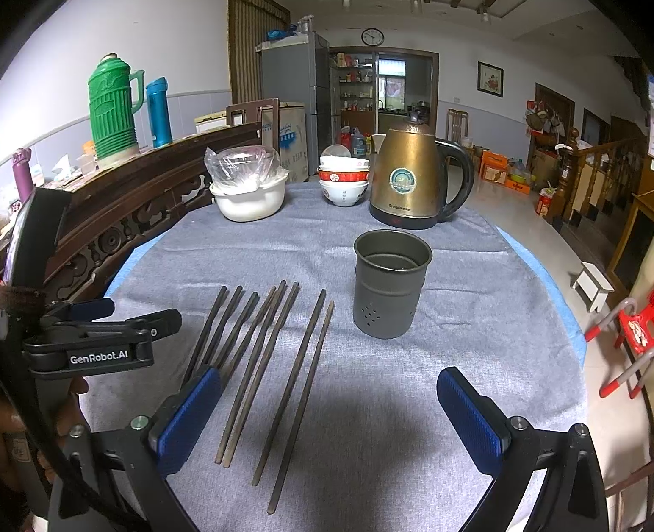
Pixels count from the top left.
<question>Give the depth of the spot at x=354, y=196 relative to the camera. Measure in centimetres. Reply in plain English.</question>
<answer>The spot at x=354, y=196 has a depth from the camera of 57.5 centimeters.</answer>
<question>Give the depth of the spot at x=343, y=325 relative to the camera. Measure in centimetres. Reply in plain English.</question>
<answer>The spot at x=343, y=325 has a depth from the camera of 30.8 centimeters.</answer>
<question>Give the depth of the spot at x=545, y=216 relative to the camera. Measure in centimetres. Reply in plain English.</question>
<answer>The spot at x=545, y=216 has a depth from the camera of 228.9 centimeters.</answer>
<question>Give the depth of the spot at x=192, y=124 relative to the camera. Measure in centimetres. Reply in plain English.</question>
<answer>The spot at x=192, y=124 has a depth from the camera of 167.1 centimeters.</answer>
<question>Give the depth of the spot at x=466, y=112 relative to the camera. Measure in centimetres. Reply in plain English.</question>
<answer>The spot at x=466, y=112 has a depth from the camera of 335.2 centimeters.</answer>
